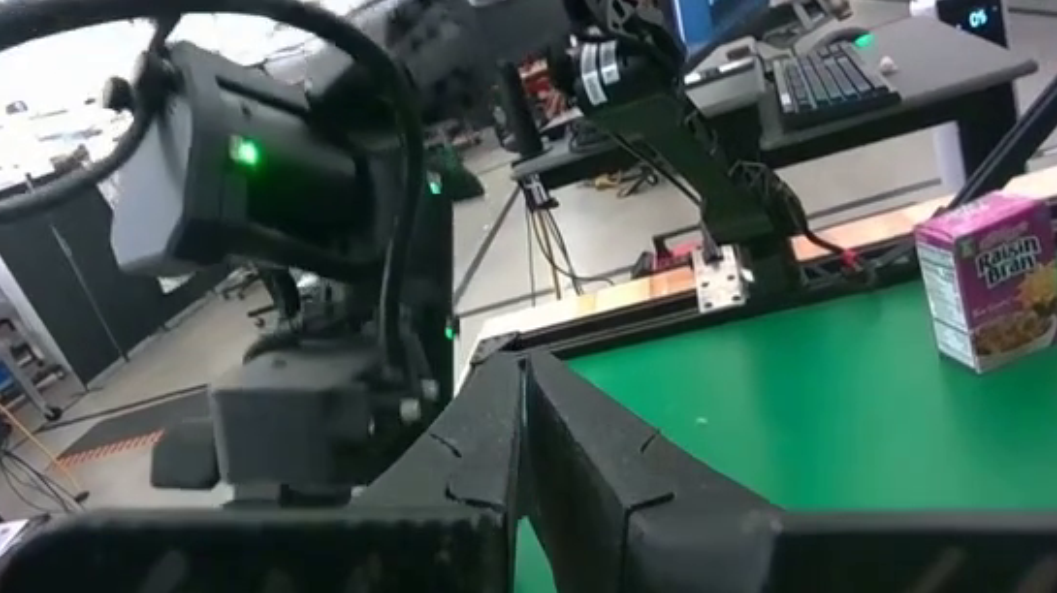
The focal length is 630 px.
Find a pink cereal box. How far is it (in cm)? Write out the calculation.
Location: (988, 254)
Endpoints: (976, 202), (1010, 360)
Span in pixels = √((1010 − 976)² + (360 − 202)²) = 162 px
Actual span ≈ 12.7 cm
Distance = focal length × actual span / span in pixels = 630 × 12.7 / 162 = 49.4 cm
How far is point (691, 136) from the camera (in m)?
0.520
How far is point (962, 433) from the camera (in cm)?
44.6
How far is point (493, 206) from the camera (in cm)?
495.1
